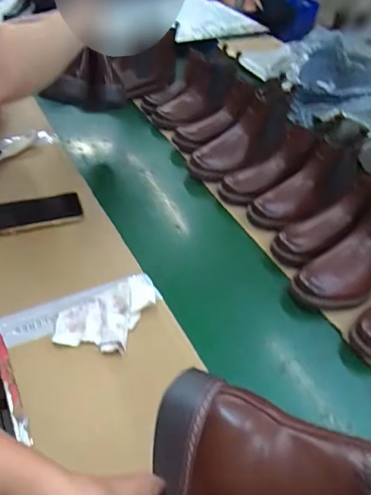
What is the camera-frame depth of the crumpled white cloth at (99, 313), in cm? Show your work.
Opposite edges: (54, 343), (157, 289)
Real span across the line of sight ≈ 17.6 cm
Span in the image = sqrt((157 - 54)^2 + (343 - 289)^2) = 116 px
Focal length ≈ 440 px
Distance = focal length * real span / span in the image = 440 * 17.6 / 116 = 66.8 cm
